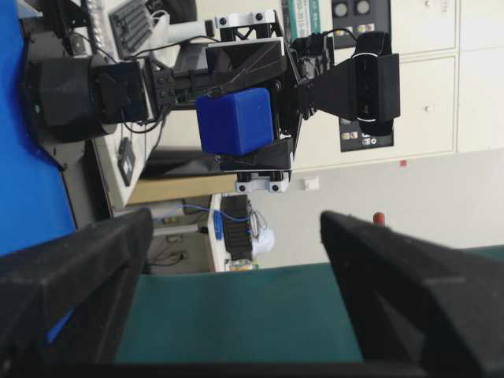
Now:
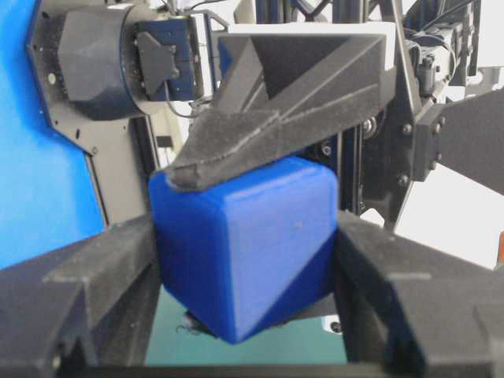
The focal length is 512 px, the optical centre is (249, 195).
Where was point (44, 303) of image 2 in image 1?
on the gripper
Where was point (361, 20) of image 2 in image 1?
[268, 37]
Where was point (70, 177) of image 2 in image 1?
[49, 186]
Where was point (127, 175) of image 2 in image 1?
[85, 191]
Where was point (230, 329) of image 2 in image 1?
[239, 142]
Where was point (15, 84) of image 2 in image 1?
[13, 112]
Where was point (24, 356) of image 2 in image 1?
on the gripper
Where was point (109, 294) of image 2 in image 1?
on the gripper
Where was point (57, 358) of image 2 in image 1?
on the gripper
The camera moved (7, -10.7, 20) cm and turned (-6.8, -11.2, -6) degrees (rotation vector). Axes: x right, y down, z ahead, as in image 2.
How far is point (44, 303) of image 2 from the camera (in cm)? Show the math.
In image 1: it moves with the camera, so can't triangulate
Depth: about 8.1 cm
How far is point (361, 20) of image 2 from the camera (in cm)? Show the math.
In image 1: (268, 37)
Lens distortion: small
With the camera's turn undone = (268, 37) rotated by (6.8, 11.2, 6) degrees = (395, -30)
Shift in y = -30 - 20 = -50 px
Pixels from centre = -30 - 195 = -225 px
Depth = (focal length * move down - pixels from centre * move ahead) / shift = (512 * (-10.7) - (-225) * 20) / (-50) = (-5478.4 - (-4500)) / (-50) = -978.4 / (-50) = 19.6 cm
